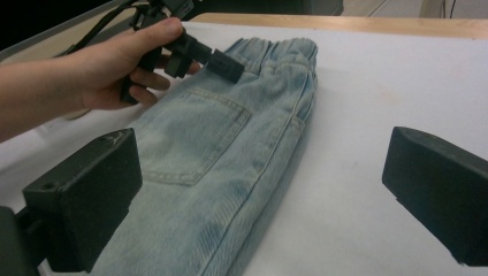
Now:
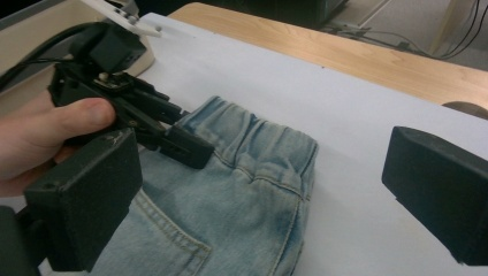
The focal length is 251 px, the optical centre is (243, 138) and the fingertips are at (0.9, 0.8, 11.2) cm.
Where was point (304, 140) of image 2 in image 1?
[307, 41]
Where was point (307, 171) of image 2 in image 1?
[312, 59]
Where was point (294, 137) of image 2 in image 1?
[300, 40]
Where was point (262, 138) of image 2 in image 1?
[278, 49]
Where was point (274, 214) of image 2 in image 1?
[293, 79]
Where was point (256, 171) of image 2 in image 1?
[277, 65]
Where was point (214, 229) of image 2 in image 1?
[252, 100]
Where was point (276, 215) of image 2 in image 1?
[294, 79]
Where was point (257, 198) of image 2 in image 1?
[280, 76]
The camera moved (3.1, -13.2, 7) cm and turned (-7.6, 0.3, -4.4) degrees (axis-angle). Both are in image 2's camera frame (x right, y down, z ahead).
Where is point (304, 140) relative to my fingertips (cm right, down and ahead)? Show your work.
Match in image 1: (307, 41)
Lens distortion: small
With the camera's turn undone = (307, 41) rotated by (7.6, -0.3, 4.4) degrees = (319, 6)
Shift in y = 6 - 140 = -134 px
Pixels from centre = 6 - 138 = -132 px
Depth = (focal length * move down - pixels from centre * move ahead) / shift = (251 * (-13.2) - (-132) * 7) / (-134) = (-3313.2 - (-924)) / (-134) = -2389.2 / (-134) = 17.8 cm
Right of the camera = (x - centre x) * depth / focal length = (304 - 243) * 17.8 / 251 = 4.3 cm
Down from the camera = (y - centre y) * depth / focal length = (140 - 138) * 17.8 / 251 = 0.1 cm
Offset = (right, down, depth) - fingertips = (4.3, 0.1, 17.8) - (0.9, 0.8, 11.2) = (3.4, -0.7, 6.6) cm
Is that point where the fingertips would close? no
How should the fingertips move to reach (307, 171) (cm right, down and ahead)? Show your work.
Match in image 1: (312, 59)
Lens distortion: small
With the camera's turn undone = (312, 59) rotated by (7.6, -0.3, 4.4) degrees = (322, 27)
Shift in y = 27 - 171 = -144 px
Pixels from centre = 27 - 138 = -111 px
Depth = (focal length * move down - pixels from centre * move ahead) / shift = (251 * (-13.2) - (-111) * 7) / (-144) = (-3313.2 - (-777)) / (-144) = -2536.2 / (-144) = 17.6 cm
Right of the camera = (x - centre x) * depth / focal length = (307 - 243) * 17.6 / 251 = 4.5 cm
Down from the camera = (y - centre y) * depth / focal length = (171 - 138) * 17.6 / 251 = 2.3 cm
Offset = (right, down, depth) - fingertips = (4.5, 2.3, 17.6) - (0.9, 0.8, 11.2) = (3.6, 1.5, 6.4) cm
Is that point where the fingertips would close? no
